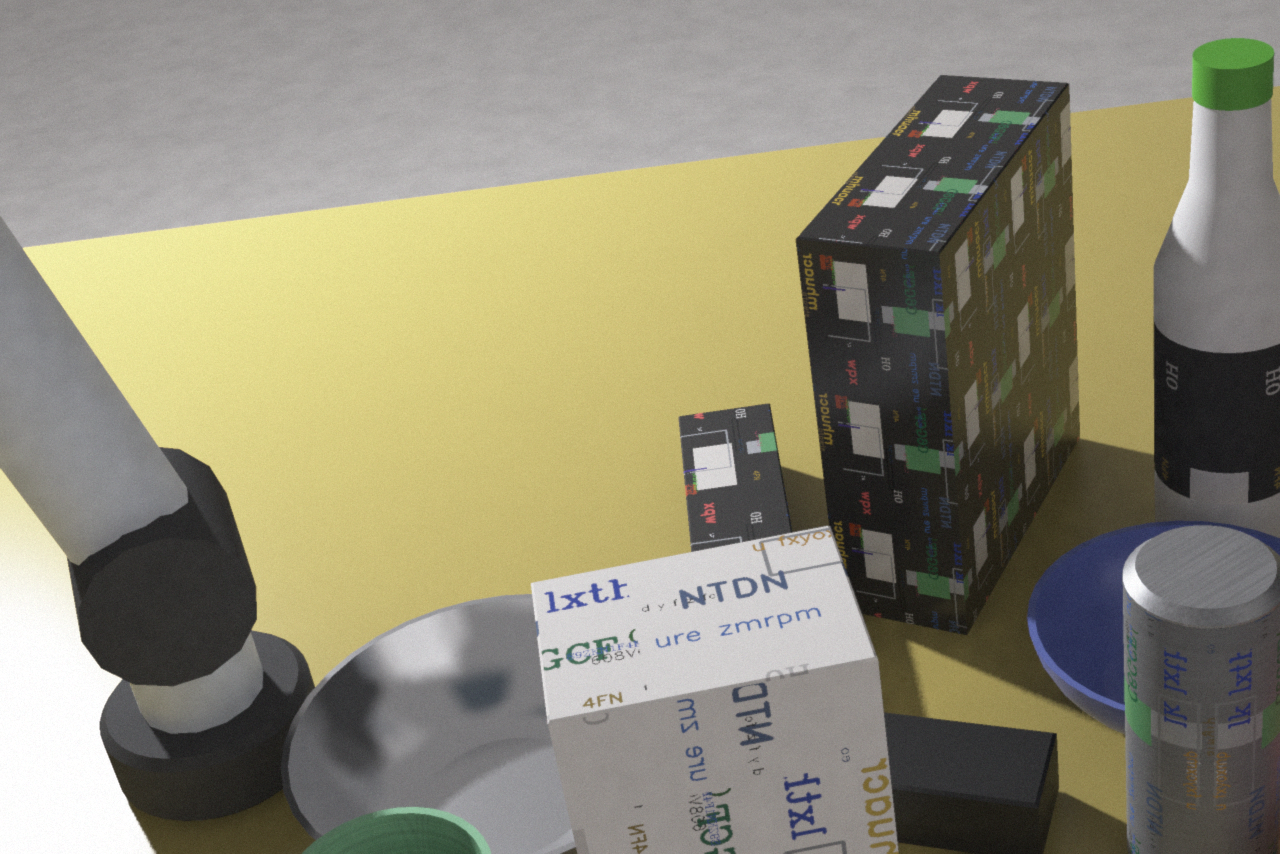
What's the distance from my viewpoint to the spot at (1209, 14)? Somewhere near 3278 mm.
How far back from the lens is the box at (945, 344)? I'd say 751 mm.
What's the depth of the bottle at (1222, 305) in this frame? I'd say 764 mm.
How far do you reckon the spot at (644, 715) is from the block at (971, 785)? ~192 mm
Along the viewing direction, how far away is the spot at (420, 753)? 808 mm or so.
